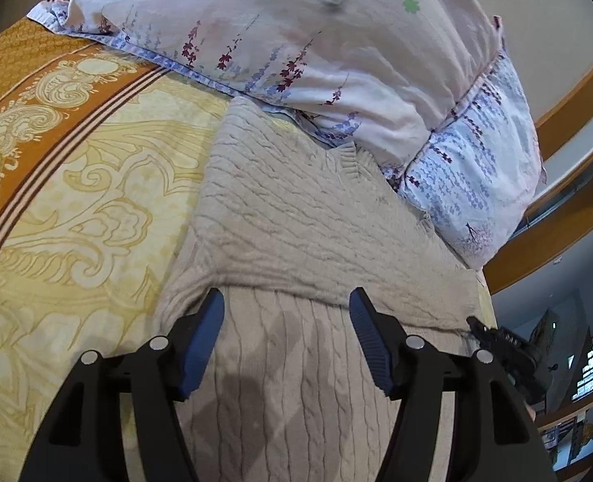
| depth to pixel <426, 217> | 357 mm. |
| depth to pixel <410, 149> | 309 mm. |
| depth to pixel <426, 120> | 302 mm. |
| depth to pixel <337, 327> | 163 mm. |
